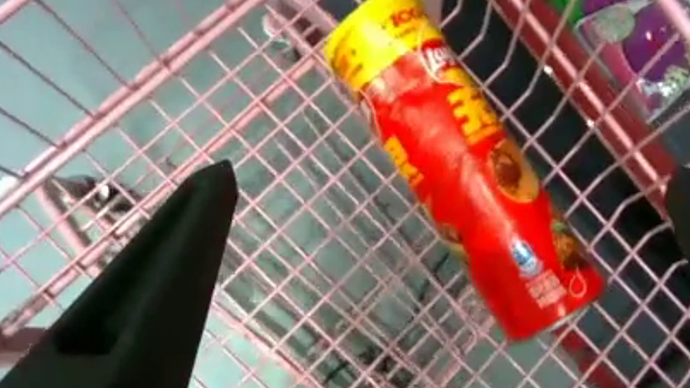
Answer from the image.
depth of the surface at (448, 169)
roughly 11.2 in
In this image, is the surface at (526, 189) over 20 in away from the camera?
nope
Camera distance of the red chip can at pixel (455, 163)?
roughly 11.2 in
